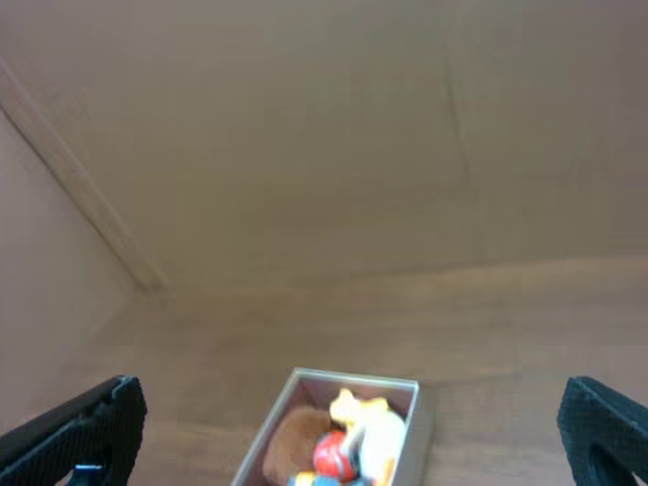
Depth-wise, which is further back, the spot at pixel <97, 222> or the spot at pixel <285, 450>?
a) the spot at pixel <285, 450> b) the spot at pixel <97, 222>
b
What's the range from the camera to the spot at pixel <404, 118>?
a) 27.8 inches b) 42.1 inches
a
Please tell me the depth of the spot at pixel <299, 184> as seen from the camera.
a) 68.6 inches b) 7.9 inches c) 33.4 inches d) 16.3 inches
c
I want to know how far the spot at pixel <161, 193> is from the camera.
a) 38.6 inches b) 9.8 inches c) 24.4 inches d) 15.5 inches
a
